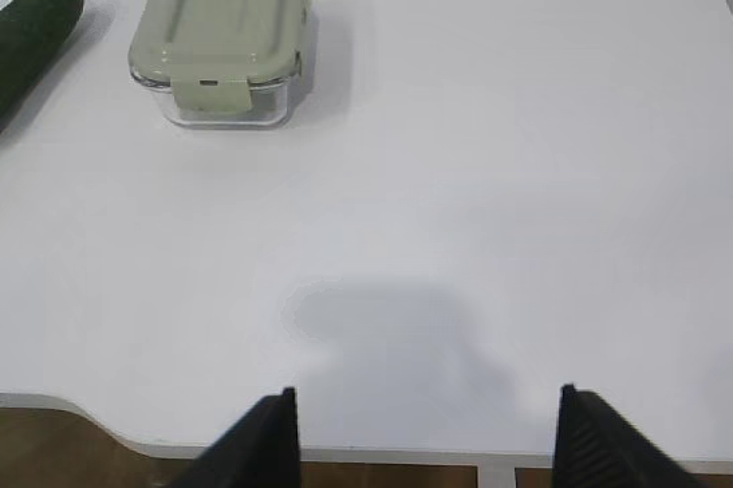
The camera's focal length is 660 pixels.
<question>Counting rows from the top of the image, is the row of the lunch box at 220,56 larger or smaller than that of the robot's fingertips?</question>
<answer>Smaller.</answer>
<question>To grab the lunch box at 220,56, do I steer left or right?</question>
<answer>Left.</answer>
